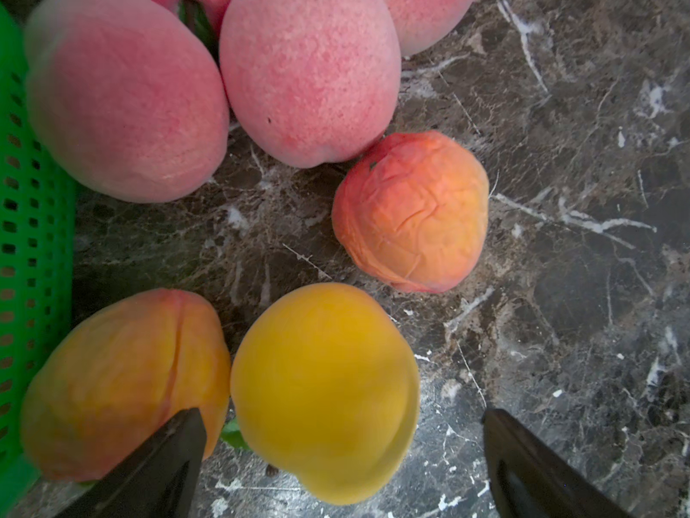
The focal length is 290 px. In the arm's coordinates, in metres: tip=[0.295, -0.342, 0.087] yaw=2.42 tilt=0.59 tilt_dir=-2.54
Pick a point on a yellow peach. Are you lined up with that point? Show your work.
Yellow peach: at (324, 358)
Where the gripper would land: (339, 418)
Error right in the image ~ -0.004 m
Error up in the image ~ 0.019 m
Image right, in the arm's axes = (cos(yaw), sin(yaw)) = (cos(2.42), sin(2.42)) = (-0.751, 0.661)
Image up, in the arm's axes = (-sin(yaw), cos(yaw)) = (-0.661, -0.751)
Move = error right * image right + error up * image up = -0.004 * (-0.751, 0.661) + 0.019 * (-0.661, -0.751) = (-0.010, -0.017) m
New position = tip + move = (0.295, -0.342) + (-0.010, -0.017) = (0.285, -0.359) m
Distance to move = sqrt((-0.010)**2 + (-0.017)**2) = 0.01972 m
Lined up (within 0.02 m)? 0.01972 < 0.02, so yes
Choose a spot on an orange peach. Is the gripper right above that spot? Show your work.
Orange peach: at (122, 380)
Where the gripper would land: (339, 418)
Error right in the image ~ -0.074 m
Error up in the image ~ 0.012 m
Image right, in the arm's axes = (cos(yaw), sin(yaw)) = (cos(2.42), sin(2.42)) = (-0.751, 0.661)
Image up, in the arm's axes = (-sin(yaw), cos(yaw)) = (-0.661, -0.751)
Move = error right * image right + error up * image up = -0.074 * (-0.751, 0.661) + 0.012 * (-0.661, -0.751) = (0.048, -0.058) m
New position = tip + move = (0.295, -0.342) + (0.048, -0.058) = (0.343, -0.400) m
Distance to move = sqrt(0.048**2 + (-0.058)**2) = 0.075 m
Lined up (within 0.02 m)? 0.075 >= 0.02, so no
